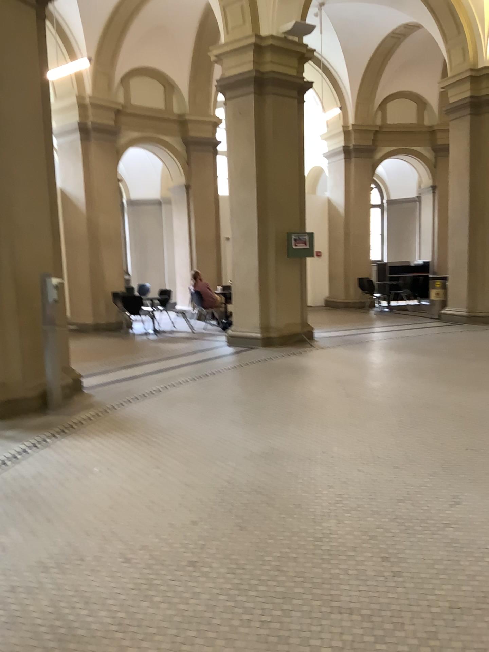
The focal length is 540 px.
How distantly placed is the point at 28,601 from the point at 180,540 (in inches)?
29.6

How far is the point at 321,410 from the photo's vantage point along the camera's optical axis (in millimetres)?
4898

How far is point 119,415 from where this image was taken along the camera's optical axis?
4902 millimetres

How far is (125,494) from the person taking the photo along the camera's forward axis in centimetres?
332

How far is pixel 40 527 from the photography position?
9.67ft

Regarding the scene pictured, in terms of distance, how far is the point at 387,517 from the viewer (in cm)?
292

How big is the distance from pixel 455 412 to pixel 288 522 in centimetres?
240

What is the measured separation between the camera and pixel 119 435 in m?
4.38

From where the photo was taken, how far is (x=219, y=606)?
2.23 m

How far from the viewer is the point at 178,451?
4023 mm

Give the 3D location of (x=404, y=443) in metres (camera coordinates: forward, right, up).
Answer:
(4.04, 1.19, -0.89)

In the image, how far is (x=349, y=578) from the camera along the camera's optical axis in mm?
2391

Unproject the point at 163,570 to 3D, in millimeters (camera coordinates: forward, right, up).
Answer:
(2496, -380, -1134)

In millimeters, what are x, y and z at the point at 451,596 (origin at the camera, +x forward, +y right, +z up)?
(2258, 855, -1132)

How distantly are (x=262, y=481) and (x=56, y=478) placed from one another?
1367 millimetres

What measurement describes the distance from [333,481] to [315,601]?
1206mm
